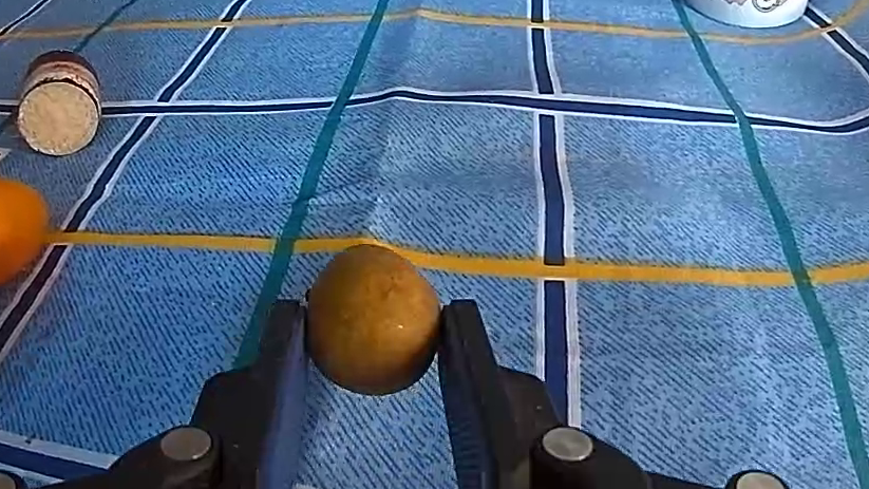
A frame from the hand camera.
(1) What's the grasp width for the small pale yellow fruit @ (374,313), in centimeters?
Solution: About 2.3 cm
